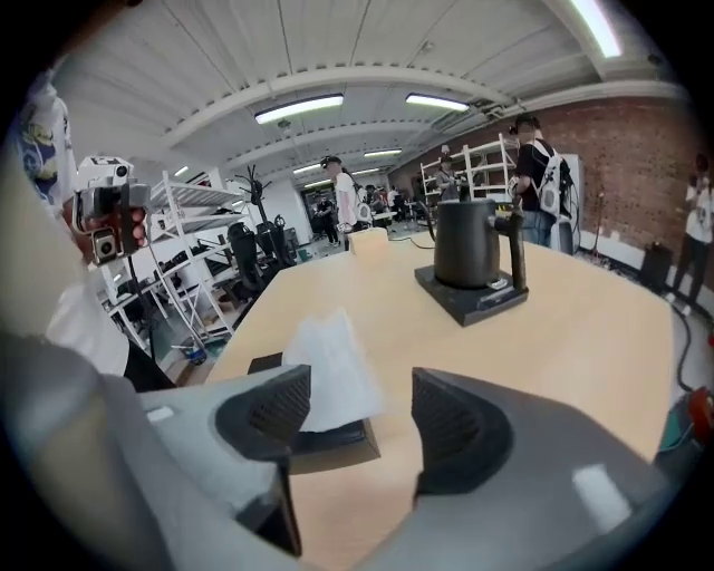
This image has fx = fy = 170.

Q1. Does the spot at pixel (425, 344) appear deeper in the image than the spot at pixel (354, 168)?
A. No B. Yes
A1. A. No

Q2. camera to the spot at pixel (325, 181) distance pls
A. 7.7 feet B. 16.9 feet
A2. B. 16.9 feet

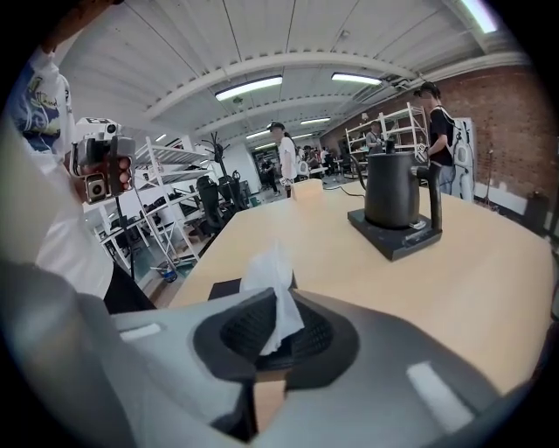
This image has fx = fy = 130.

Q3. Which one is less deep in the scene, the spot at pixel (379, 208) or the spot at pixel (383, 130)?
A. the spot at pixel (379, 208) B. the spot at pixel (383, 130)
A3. A. the spot at pixel (379, 208)

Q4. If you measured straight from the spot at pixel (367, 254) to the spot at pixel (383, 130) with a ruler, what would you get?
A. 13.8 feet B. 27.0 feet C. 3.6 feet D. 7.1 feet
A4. A. 13.8 feet

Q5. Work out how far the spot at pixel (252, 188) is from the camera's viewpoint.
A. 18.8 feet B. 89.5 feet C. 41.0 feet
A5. A. 18.8 feet

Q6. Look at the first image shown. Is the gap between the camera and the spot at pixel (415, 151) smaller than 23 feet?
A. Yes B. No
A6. A. Yes

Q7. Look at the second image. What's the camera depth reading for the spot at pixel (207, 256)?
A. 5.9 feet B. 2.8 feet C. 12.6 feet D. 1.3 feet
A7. D. 1.3 feet

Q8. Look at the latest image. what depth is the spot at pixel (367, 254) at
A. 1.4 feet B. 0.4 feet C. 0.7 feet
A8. C. 0.7 feet

